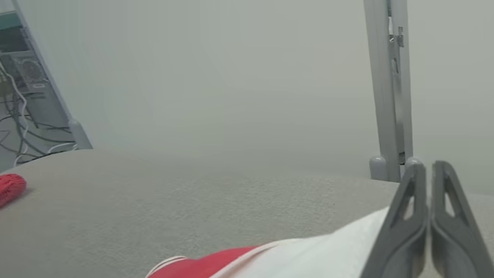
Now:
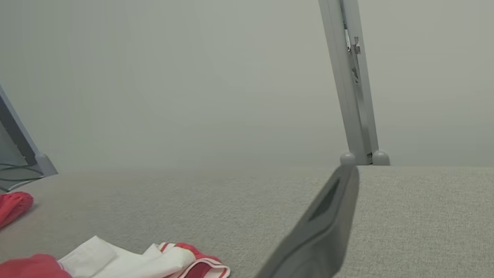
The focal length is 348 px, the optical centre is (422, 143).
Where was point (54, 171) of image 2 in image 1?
[85, 139]
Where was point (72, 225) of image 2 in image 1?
[53, 224]
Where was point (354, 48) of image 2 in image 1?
[397, 37]
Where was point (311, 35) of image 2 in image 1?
[349, 20]
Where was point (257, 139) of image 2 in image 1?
[284, 129]
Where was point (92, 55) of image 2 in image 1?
[124, 25]
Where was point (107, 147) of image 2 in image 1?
[136, 121]
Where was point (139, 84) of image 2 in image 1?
[168, 60]
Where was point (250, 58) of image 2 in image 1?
[282, 41]
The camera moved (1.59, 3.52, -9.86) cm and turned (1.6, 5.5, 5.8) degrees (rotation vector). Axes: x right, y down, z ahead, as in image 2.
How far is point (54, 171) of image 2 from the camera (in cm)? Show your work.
In image 1: (85, 139)
Lens distortion: too large to triangulate
Depth: about 100.2 cm
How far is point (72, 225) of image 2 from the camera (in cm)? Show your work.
In image 1: (53, 224)
Lens distortion: too large to triangulate
Depth: about 40.9 cm
